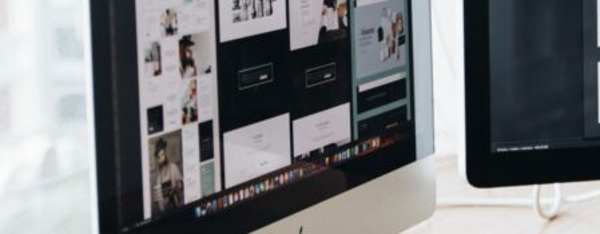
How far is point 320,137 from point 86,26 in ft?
0.97

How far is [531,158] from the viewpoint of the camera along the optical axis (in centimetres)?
120

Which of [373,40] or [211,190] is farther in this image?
[373,40]

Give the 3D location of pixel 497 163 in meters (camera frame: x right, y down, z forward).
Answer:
(0.18, 0.04, 1.19)

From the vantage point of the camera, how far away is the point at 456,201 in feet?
5.12

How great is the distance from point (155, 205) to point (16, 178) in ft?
5.26

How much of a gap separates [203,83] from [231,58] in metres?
0.04

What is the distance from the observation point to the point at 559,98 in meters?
1.20

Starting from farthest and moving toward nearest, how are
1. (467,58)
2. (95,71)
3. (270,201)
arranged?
(467,58) > (270,201) > (95,71)

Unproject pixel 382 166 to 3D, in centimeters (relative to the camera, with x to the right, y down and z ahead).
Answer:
(7, 4, 113)

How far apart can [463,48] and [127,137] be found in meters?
0.44

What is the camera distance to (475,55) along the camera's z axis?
3.84 ft

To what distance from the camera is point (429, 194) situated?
1216 millimetres

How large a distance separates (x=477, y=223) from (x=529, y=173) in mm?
288

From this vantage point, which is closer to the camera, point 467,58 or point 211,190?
point 211,190

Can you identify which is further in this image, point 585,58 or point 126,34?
point 585,58

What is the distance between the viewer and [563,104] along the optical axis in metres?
1.20

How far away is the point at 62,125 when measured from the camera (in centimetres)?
249

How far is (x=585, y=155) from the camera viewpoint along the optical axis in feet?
3.95

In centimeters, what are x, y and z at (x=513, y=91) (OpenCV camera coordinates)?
(20, -2, 119)

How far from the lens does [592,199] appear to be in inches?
61.8

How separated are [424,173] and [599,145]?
168 mm

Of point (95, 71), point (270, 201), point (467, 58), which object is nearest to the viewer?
point (95, 71)
